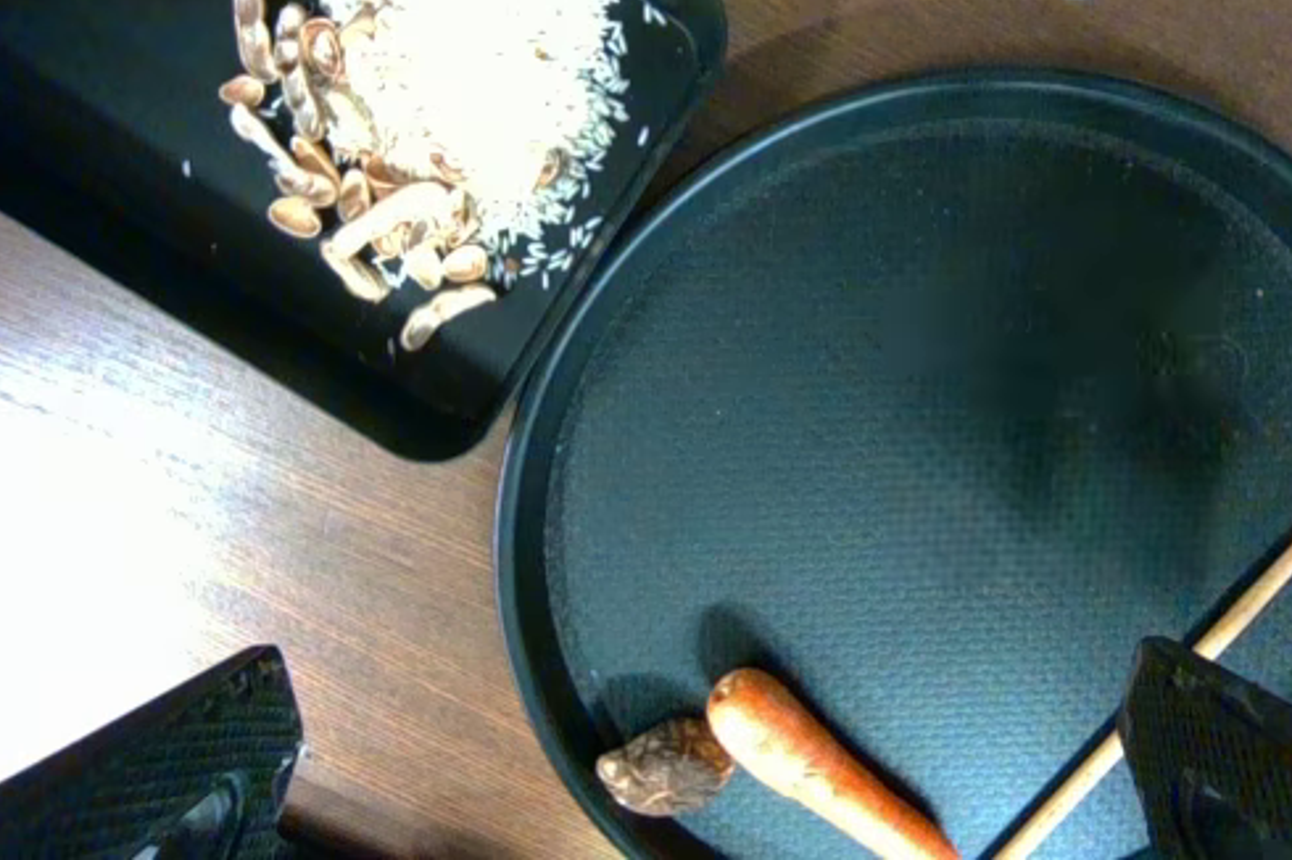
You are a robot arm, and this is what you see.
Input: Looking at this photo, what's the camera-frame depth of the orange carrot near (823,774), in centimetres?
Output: I'd say 33.4 centimetres.
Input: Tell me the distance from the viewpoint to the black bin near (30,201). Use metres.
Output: 0.303 metres from the camera.
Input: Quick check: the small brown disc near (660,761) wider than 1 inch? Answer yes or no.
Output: Yes
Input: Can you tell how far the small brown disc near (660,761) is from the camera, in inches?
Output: 13.2 inches from the camera.
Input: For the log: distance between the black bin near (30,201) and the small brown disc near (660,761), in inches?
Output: Straight line: 12.2 inches.
